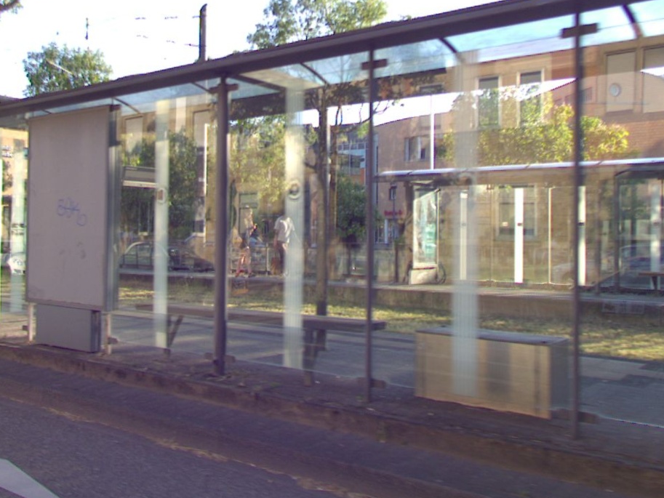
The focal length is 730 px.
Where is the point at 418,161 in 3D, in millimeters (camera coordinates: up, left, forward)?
(8408, -8292, 72603)

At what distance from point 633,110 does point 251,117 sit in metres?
65.1

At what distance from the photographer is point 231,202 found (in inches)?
223

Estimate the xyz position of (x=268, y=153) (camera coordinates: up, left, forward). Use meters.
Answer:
(4.47, 3.05, 34.30)

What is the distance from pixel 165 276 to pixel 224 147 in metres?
1.20

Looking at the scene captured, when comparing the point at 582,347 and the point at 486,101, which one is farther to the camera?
the point at 582,347

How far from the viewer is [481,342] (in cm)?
1034

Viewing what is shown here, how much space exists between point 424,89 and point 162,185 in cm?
245

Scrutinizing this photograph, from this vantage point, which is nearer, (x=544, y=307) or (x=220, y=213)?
(x=220, y=213)

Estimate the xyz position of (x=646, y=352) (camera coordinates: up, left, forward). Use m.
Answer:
(-1.23, -3.85, 9.63)

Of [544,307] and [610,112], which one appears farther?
[610,112]

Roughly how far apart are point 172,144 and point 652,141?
233 feet

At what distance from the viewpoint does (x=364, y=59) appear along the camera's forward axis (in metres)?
4.81

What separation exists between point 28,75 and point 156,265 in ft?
73.4

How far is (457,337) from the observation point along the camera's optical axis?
10494 millimetres

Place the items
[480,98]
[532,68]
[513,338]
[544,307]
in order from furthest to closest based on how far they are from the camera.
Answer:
[544,307]
[513,338]
[532,68]
[480,98]

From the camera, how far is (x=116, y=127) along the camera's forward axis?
21.1 ft

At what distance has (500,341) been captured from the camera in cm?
1025

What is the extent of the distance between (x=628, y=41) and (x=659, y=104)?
7084cm

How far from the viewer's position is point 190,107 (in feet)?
25.8

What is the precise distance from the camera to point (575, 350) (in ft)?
32.0

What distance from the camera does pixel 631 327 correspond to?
12588 millimetres

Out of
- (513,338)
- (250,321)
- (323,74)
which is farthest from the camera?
(250,321)
